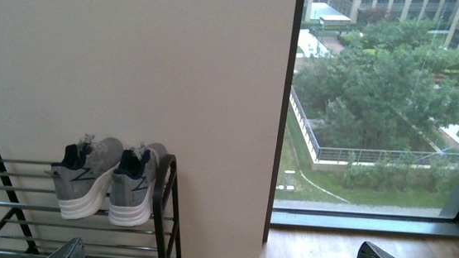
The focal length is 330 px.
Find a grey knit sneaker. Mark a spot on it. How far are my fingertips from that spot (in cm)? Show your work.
Where the fingertips would meet: at (220, 249), depth ≈ 10.0 cm
Grey knit sneaker: at (83, 175), depth ≈ 60.1 cm
Ahead = object depth − fingertip depth = 60.1 − 10.0 = 50.1 cm
Right of the fingertips ≈ -21.1 cm
Down from the fingertips ≈ -2.3 cm
Straight-line distance = √(ahead² + right² + down²) = √(50.1² + (-21.1)² + (-2.3)²) = 54.4 cm
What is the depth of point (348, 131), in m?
1.039
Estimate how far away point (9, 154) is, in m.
0.760
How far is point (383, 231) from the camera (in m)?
1.270
